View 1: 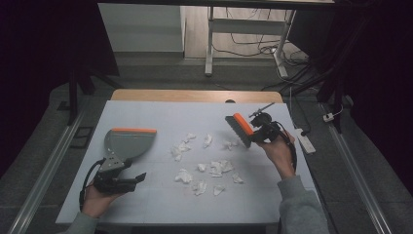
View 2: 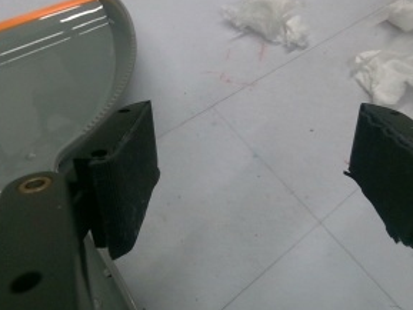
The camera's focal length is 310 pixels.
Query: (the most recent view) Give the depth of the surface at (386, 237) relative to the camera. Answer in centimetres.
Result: 15.1
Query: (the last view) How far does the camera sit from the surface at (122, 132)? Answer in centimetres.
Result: 9.0
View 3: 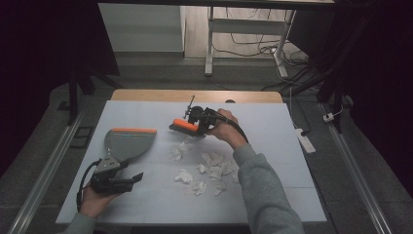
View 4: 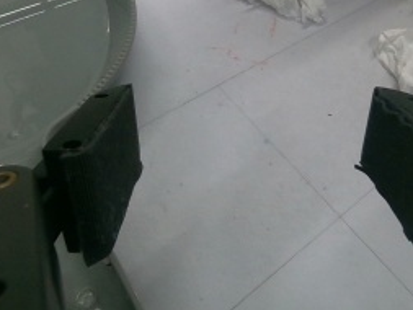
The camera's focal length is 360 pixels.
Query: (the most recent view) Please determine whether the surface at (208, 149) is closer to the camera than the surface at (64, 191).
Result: No
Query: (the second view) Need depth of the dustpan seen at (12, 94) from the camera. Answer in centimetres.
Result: 20.0
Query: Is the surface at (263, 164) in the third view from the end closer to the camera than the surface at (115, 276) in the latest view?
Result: No
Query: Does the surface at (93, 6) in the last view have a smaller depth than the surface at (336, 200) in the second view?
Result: No
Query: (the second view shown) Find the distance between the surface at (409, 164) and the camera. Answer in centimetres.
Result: 7.7
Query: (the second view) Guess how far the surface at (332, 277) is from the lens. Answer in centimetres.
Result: 14.3
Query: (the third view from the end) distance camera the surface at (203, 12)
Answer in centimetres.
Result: 23.9
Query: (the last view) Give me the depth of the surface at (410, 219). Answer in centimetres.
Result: 8.7
